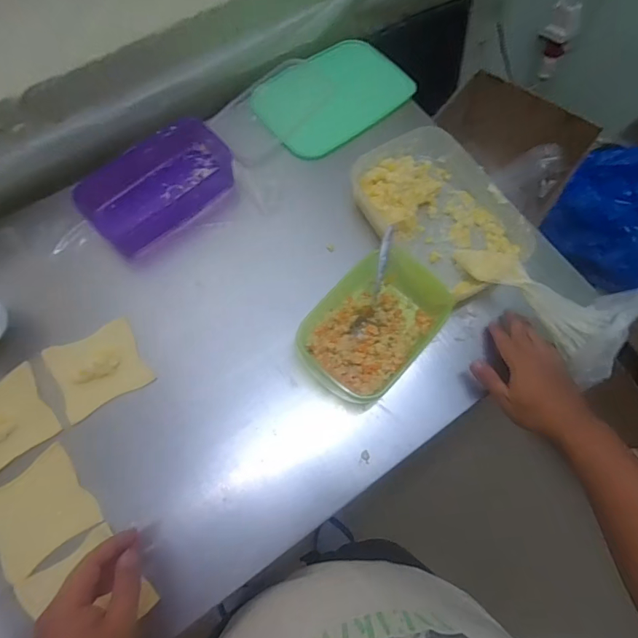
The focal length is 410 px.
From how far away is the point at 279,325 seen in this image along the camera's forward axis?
0.572 meters

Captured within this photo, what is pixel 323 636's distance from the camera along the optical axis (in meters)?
0.322

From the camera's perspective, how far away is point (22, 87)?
0.523 metres

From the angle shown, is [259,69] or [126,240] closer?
[126,240]

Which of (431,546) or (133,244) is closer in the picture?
(133,244)

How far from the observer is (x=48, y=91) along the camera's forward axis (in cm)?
54.3

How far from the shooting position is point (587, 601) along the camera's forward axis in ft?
1.819

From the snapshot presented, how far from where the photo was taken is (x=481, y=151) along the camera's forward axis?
95.2 centimetres

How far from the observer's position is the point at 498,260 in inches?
22.04

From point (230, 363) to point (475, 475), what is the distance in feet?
1.471

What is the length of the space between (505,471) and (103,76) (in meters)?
0.831

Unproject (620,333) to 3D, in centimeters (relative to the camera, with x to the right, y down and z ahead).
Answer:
(35.1, 1.7, 47.9)

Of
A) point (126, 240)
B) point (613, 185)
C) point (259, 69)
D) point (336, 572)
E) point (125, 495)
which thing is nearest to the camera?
point (336, 572)

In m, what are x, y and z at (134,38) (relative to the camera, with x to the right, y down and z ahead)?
(-0.244, -0.371, 0.545)

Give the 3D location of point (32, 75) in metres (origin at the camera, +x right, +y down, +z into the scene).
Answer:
(-0.363, -0.308, 0.521)

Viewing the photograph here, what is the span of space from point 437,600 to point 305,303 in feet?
1.221

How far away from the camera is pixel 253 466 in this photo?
0.510m

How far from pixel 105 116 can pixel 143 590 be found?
0.621 metres

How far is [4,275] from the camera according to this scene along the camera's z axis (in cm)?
58.0

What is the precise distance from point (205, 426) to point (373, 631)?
0.987 feet

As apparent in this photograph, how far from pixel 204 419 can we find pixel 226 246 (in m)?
0.247

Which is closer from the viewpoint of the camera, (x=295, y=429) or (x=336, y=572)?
(x=336, y=572)

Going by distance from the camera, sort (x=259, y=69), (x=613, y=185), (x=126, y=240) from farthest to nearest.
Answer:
(x=613, y=185) > (x=259, y=69) > (x=126, y=240)
